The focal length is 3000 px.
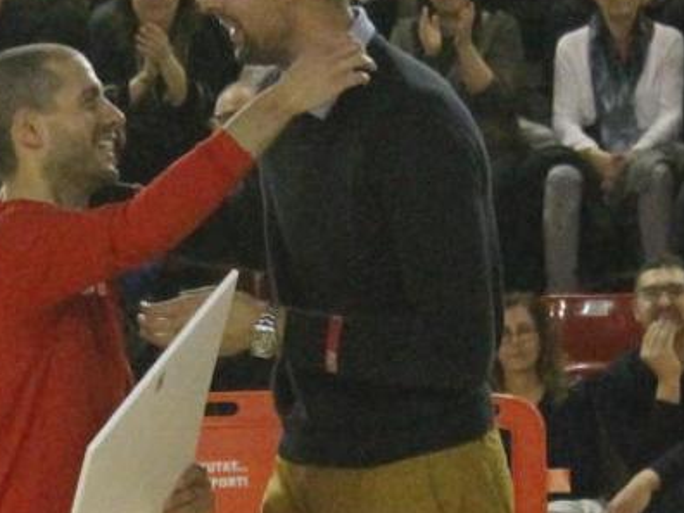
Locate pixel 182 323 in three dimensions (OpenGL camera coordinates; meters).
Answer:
(-0.28, -0.12, -5.27)

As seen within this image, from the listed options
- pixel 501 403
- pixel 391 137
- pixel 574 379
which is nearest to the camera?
pixel 391 137

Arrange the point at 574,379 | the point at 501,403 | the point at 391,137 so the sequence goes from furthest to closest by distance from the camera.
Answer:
the point at 574,379 > the point at 501,403 > the point at 391,137

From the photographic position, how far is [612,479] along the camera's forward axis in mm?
9643

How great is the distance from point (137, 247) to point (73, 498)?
0.47m

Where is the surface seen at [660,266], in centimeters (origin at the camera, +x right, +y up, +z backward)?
(103, -3, -981)

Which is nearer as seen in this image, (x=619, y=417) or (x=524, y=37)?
(x=619, y=417)

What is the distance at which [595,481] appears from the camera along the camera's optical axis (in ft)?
31.9

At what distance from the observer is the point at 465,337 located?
5.09 metres

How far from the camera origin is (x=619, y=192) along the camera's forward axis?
10.7 metres

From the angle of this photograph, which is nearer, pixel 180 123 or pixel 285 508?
pixel 285 508

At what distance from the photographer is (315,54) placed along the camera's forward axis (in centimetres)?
508

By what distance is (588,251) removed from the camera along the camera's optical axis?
425 inches

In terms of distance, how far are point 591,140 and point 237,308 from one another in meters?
5.73

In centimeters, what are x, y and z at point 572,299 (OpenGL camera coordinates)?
(79, -15, -1043)

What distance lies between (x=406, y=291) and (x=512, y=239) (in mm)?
5568

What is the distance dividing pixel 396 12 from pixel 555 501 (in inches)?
99.8

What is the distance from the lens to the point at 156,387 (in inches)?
193

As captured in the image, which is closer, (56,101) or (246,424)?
(56,101)

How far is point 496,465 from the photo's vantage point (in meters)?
5.23

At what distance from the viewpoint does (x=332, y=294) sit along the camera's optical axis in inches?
204

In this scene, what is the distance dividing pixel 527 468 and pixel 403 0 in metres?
3.34

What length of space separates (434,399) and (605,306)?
531 centimetres
